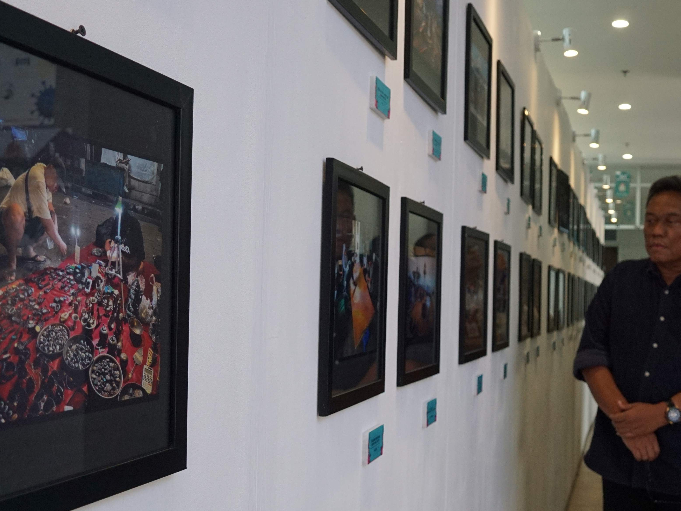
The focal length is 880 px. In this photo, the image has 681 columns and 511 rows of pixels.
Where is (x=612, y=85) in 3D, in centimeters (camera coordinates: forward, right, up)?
(1296, 408, 256)

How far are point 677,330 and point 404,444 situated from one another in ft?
4.79

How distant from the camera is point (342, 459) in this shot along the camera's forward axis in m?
1.97

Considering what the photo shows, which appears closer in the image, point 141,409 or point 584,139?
point 141,409

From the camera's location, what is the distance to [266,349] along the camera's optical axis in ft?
5.05

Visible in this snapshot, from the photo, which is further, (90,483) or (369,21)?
(369,21)

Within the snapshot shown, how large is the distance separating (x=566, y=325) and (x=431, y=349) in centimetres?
639

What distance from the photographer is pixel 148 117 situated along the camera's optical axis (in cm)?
114

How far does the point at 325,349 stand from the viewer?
5.96ft

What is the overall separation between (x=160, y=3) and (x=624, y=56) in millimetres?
11158

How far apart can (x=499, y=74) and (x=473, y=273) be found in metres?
1.17

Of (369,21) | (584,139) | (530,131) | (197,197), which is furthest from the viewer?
(584,139)

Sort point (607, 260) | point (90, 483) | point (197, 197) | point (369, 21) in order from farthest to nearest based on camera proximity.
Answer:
point (607, 260)
point (369, 21)
point (197, 197)
point (90, 483)

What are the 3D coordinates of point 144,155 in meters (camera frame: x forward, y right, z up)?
(1.13, -0.24, 0.12)

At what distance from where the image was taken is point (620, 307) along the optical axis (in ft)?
11.7

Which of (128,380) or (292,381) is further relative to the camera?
(292,381)

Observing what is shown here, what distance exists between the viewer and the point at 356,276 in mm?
2034

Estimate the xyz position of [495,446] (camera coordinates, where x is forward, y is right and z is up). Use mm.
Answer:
(4162, 748, -923)

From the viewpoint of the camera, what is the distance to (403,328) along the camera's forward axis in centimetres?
246

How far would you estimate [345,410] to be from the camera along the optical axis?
199 centimetres

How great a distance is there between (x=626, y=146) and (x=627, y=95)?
5212mm

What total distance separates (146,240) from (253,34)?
50cm

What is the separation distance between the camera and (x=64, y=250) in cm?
98
